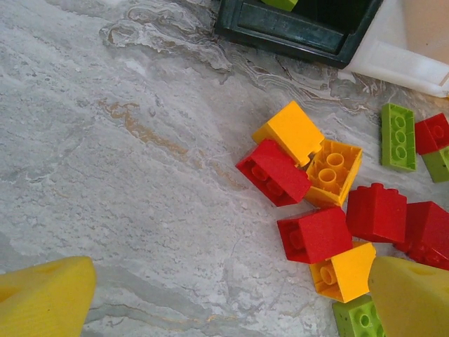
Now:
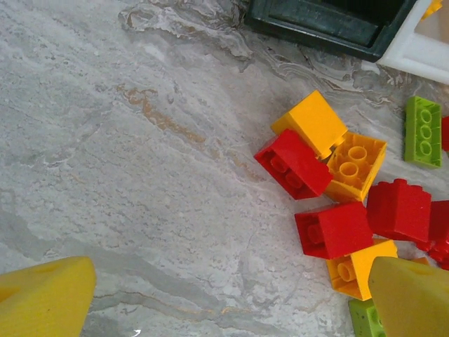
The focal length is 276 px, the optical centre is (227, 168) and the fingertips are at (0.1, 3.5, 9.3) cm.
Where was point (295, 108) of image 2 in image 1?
[274, 118]
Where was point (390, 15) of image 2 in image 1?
[355, 24]
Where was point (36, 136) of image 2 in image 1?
[17, 152]
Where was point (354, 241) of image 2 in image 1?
[335, 245]
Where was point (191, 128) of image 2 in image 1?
[173, 140]
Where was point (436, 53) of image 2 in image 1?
[401, 59]
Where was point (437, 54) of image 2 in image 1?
[402, 61]
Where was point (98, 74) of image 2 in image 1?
[80, 90]
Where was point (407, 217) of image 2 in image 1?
[384, 220]
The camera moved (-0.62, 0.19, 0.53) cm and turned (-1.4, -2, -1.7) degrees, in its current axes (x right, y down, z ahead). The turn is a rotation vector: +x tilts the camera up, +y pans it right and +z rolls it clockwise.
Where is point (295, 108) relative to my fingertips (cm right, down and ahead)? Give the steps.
In image 1: (274, 118)
Lens distortion: small
Corrected for the turn = (274, 118) rotated by (1.4, 2, 1.7) degrees = (286, 112)
Shift in x = 286 - 295 = -9 px, too small to triangulate
Depth by eye: about 19.4 cm
Right of the camera = (x - centre x) * depth / focal length = (295 - 227) * 19.4 / 276 = 4.8 cm
Down from the camera = (y - centre y) * depth / focal length = (108 - 168) * 19.4 / 276 = -4.2 cm
From the fingertips = (right, down, depth) - fingertips = (4.8, -4.2, 19.4) - (0.1, 3.5, 9.3) = (4.7, -7.7, 10.1) cm
Between the fingers? no
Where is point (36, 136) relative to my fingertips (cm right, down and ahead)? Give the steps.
In image 1: (17, 152)
Lens distortion: small
Corrected for the turn = (17, 152) rotated by (1.4, 2, 1.7) degrees = (32, 140)
Shift in x = 32 - 36 = -4 px, too small to triangulate
Depth by eye: about 17.2 cm
Right of the camera: about -12.1 cm
Down from the camera: about -2.0 cm
From the fingertips = (right, down, depth) - fingertips = (-12.1, -2.0, 17.2) - (0.1, 3.5, 9.3) = (-12.2, -5.5, 7.9) cm
Between the fingers? no
